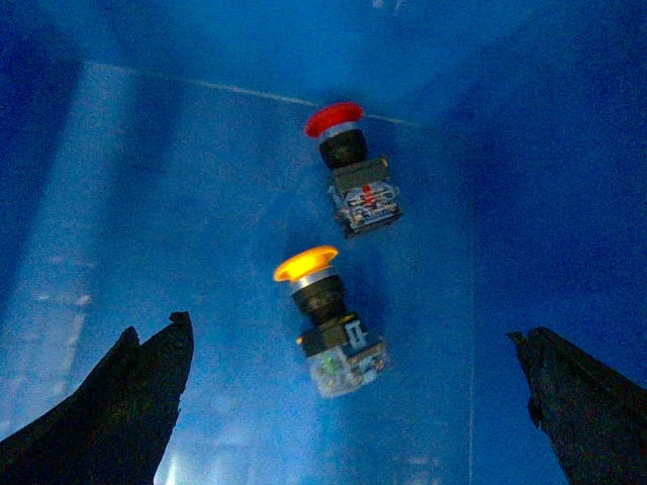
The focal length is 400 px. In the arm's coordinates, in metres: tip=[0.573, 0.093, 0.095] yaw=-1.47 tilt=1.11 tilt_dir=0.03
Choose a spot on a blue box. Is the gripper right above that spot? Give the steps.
Blue box: at (122, 182)
Going straight down, the gripper lands at: (295, 429)
Gap right in the image ≈ -0.114 m
Gap up in the image ≈ 0.125 m
Image right, in the arm's axes = (cos(yaw), sin(yaw)) = (cos(-1.47), sin(-1.47)) = (0.101, -0.995)
Image up, in the arm's axes = (-sin(yaw), cos(yaw)) = (0.995, 0.101)
Move = gap right × image right + gap up × image up = -0.114 × (0.101, -0.995) + 0.125 × (0.995, 0.101) = (0.113, 0.126) m
Target = tip + move = (0.573, 0.093) + (0.113, 0.126) = (0.686, 0.219) m
Length of the move = √(0.113² + 0.126²) = 0.169 m
Lined up (within 0.02 m)? 0.169 ≥ 0.02, so no
